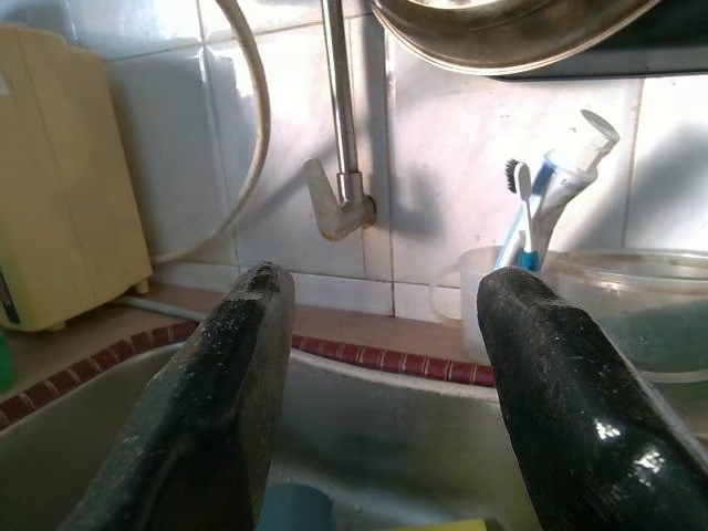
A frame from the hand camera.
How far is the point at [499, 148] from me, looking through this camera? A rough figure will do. 36 centimetres.
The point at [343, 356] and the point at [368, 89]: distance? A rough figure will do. 23 centimetres.
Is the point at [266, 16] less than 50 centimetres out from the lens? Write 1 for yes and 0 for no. 1
